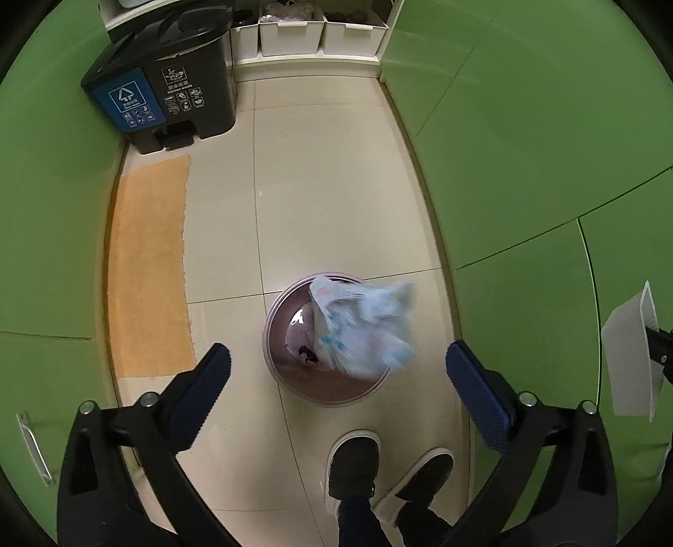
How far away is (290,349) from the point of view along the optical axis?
0.497m

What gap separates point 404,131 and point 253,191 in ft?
1.724

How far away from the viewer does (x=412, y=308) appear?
2.048 feet

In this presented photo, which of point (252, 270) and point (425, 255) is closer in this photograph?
point (252, 270)

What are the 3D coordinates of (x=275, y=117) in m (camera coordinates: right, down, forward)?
(-0.188, -0.486, 0.689)

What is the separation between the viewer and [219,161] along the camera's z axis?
634mm

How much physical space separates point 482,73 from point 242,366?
0.816 m

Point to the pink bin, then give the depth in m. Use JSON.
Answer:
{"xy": [274, 333], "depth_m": 0.406}

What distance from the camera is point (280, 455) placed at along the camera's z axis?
1.653 feet

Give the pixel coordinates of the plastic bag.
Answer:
(364, 328)

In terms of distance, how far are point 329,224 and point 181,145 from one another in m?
0.535

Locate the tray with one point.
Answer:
(627,358)

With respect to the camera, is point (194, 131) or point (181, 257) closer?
point (181, 257)

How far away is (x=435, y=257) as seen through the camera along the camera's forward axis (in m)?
0.663

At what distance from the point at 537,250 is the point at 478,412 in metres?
0.392

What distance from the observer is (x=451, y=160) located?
0.527m

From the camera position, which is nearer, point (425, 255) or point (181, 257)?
point (181, 257)

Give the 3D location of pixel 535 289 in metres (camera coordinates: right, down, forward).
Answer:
(0.343, 0.029, 0.347)

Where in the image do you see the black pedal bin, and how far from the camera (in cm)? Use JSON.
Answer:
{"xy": [168, 88], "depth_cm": 41.1}

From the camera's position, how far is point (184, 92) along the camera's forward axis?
0.444m

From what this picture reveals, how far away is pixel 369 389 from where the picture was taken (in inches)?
14.79
